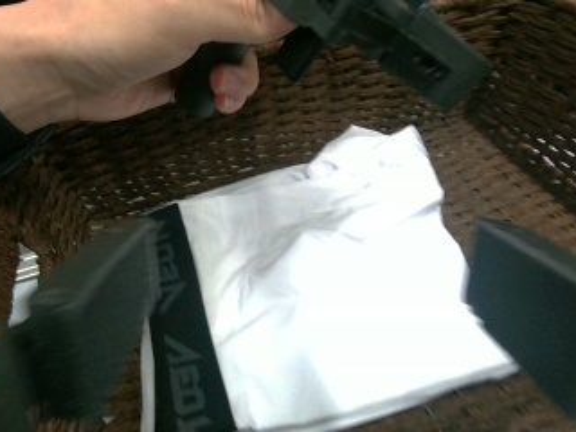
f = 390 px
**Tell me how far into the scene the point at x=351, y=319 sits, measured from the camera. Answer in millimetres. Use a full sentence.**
The camera sees the point at x=351, y=319 at a depth of 246 millimetres.

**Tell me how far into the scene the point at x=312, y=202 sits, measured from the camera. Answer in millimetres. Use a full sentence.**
The camera sees the point at x=312, y=202 at a depth of 306 millimetres.

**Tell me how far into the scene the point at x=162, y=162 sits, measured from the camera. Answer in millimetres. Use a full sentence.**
The camera sees the point at x=162, y=162 at a depth of 307 millimetres.

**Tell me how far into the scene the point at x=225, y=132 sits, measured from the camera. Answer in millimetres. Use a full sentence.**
The camera sees the point at x=225, y=132 at a depth of 306 millimetres.

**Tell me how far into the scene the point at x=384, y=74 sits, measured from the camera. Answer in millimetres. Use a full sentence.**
The camera sees the point at x=384, y=74 at a depth of 310 millimetres.

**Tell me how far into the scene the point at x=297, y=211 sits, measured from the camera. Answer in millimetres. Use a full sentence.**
The camera sees the point at x=297, y=211 at a depth of 303 millimetres.

